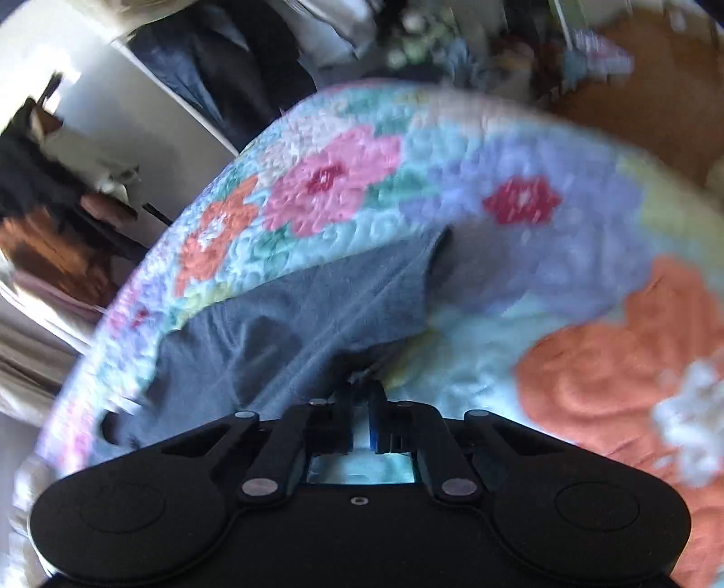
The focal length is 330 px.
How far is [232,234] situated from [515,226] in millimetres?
304

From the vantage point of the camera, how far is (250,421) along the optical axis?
8.3 cm

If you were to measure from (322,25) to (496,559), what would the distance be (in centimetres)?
94.9

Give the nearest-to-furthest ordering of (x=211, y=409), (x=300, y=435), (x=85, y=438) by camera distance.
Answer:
(x=300, y=435), (x=211, y=409), (x=85, y=438)

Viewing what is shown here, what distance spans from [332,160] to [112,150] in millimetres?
968

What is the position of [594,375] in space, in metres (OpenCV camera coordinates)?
(0.103, 0.027, 0.120)

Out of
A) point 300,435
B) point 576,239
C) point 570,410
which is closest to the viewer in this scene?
point 300,435

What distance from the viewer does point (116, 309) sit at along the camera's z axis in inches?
21.00

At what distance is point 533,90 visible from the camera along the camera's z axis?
985 mm

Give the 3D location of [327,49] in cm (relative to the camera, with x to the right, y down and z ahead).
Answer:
(-8.0, -68.4, 67.0)

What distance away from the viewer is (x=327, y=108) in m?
0.413

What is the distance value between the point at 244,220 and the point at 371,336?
0.866 ft

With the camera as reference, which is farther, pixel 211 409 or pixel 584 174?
pixel 211 409

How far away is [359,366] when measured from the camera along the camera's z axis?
177mm

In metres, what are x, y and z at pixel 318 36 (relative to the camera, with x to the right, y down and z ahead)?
(-0.100, -0.699, 0.633)

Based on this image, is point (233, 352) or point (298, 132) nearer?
point (233, 352)

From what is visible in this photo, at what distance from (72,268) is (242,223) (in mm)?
744

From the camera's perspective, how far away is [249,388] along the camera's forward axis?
20.7 centimetres

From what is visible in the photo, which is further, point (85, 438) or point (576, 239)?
point (85, 438)

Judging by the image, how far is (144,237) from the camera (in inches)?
30.62

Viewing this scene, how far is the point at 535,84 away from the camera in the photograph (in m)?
0.968

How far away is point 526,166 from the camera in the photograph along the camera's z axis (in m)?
0.189

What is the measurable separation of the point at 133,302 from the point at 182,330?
282 mm
